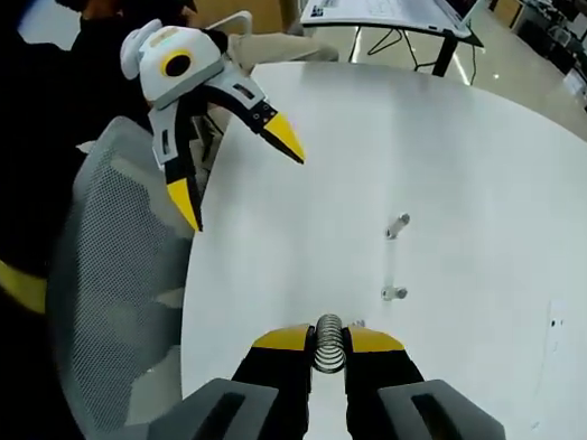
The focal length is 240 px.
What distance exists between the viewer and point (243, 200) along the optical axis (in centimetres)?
32.0

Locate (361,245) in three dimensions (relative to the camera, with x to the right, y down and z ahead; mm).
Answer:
(81, 31, 277)

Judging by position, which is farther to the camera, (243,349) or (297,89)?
(297,89)

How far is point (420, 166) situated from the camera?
0.300 m

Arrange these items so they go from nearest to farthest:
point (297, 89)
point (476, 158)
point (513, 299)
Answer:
point (513, 299) → point (476, 158) → point (297, 89)

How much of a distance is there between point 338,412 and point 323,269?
0.186 m

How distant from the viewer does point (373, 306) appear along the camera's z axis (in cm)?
25.2

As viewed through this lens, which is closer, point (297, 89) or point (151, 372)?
point (151, 372)

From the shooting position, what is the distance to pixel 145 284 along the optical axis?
0.271m

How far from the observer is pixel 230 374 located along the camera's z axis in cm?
24.7

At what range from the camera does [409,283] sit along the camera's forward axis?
9.97 inches

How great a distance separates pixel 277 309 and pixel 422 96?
1.390ft

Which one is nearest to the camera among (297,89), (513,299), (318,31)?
(513,299)

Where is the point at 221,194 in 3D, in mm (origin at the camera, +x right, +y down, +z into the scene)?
(-104, -37, 329)

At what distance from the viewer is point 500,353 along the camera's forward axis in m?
0.194

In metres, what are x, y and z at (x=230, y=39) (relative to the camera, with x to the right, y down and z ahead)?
(-0.274, -0.699, 0.709)

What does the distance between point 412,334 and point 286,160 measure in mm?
285

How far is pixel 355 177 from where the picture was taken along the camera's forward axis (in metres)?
0.307

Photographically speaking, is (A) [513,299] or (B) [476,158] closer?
(A) [513,299]

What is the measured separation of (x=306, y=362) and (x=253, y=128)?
0.624 ft

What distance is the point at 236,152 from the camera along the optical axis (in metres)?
0.349

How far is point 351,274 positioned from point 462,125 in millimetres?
325

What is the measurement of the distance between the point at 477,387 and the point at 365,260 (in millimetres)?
255
